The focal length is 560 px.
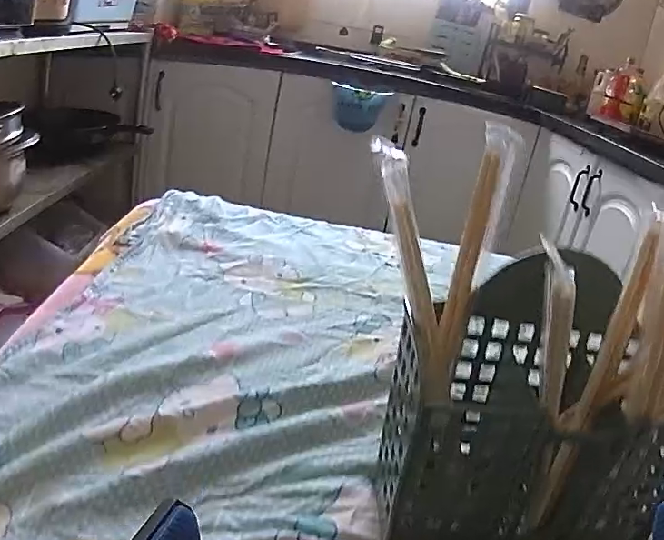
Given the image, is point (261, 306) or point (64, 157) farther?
point (64, 157)

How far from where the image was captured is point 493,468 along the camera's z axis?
0.253 m

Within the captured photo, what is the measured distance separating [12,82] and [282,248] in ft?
4.505

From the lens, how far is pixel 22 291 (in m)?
1.244

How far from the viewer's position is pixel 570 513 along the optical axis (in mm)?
272

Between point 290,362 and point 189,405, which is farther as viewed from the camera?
point 290,362

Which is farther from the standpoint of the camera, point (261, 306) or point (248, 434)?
point (261, 306)

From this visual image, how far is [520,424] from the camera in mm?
241

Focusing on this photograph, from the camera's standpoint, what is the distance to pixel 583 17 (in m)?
1.998

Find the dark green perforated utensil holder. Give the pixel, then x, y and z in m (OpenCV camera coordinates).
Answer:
[510,448], at (0.084, 0.084, 0.247)

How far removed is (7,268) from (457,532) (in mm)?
1284

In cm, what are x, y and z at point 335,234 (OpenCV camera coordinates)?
(0.4, -4.6, 71.6)

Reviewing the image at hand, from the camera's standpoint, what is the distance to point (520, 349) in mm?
306

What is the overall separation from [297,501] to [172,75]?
5.307 feet

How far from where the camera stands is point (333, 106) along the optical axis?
66.21 inches

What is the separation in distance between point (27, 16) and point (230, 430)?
3.087 ft

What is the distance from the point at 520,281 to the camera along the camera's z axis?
291mm

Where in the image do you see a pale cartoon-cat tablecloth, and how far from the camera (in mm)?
[256, 412], 371 mm

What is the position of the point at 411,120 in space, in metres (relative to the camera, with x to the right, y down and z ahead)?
(0.236, -0.469, 1.696)
